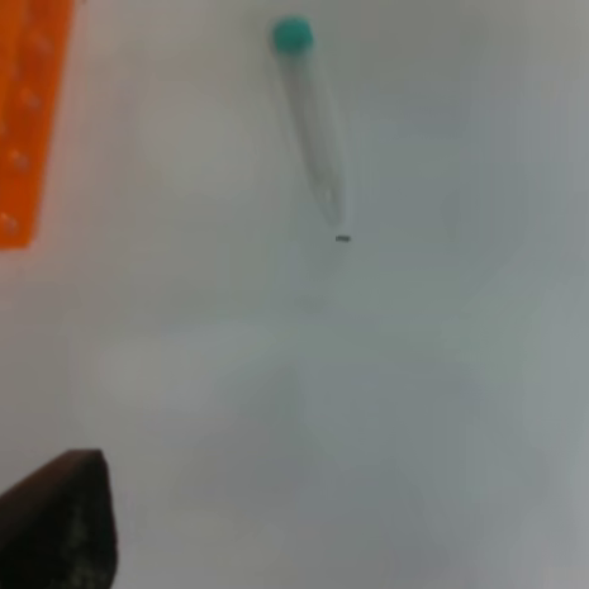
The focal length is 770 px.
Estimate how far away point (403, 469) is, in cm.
37.1
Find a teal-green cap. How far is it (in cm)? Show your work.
Location: (293, 37)
Edges: (272, 36), (313, 36)
Apparent size = 313 - 272 = 41 px
Real size ~ 2.3 cm
Depth = focal length * real size / apparent size = 770 * 2.3 / 41 = 43.2 cm
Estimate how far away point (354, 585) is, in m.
0.358
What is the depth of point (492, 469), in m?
0.371
